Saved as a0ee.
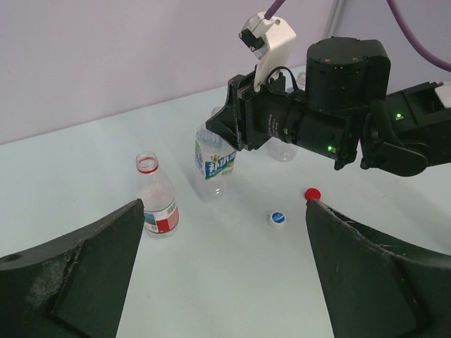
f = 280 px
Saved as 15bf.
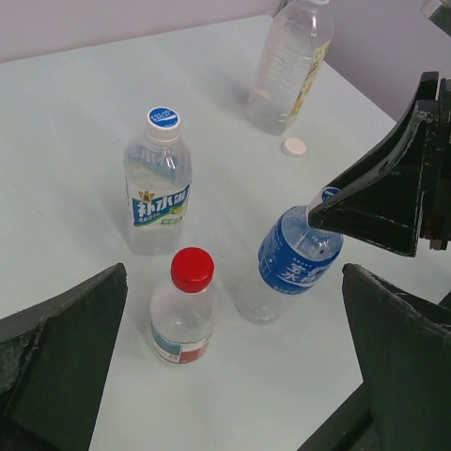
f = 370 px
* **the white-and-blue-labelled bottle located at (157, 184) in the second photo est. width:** 6.3cm
